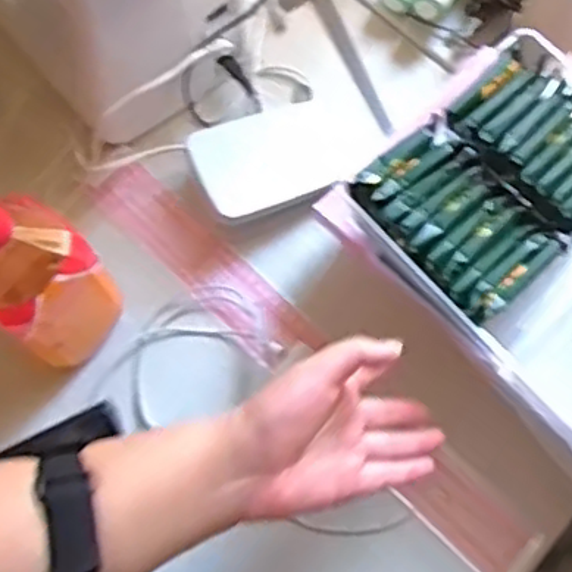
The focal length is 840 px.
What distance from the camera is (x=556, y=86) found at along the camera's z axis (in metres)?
0.61

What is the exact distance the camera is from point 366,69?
82.9cm

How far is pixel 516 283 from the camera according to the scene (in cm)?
56.7

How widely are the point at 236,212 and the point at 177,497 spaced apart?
30.1 cm

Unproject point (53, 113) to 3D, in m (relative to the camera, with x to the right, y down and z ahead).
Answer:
(-0.211, -0.158, 0.772)

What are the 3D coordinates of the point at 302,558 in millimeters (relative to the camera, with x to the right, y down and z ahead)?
(14, 198, 660)

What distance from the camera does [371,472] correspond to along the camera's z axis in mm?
548

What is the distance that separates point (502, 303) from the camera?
56.4 cm

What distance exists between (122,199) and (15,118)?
5.09 inches

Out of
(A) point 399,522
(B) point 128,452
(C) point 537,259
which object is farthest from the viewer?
(A) point 399,522

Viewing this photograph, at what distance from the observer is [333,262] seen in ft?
2.49

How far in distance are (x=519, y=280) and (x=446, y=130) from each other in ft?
0.40

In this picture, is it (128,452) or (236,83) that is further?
(236,83)

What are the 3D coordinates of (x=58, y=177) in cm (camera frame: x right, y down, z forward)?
(-20.4, -10.0, 77.2)

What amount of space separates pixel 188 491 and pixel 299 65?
0.49 metres

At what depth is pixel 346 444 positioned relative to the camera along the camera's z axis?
1.771 ft

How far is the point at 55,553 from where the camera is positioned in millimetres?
432

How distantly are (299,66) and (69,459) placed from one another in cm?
49.1

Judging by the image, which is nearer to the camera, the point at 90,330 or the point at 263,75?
the point at 90,330

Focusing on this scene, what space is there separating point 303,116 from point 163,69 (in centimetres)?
14.2

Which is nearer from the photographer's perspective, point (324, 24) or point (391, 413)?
point (391, 413)

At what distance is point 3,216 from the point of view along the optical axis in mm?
555

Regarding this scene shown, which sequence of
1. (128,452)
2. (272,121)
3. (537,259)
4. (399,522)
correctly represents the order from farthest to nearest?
(272,121) > (399,522) > (537,259) > (128,452)
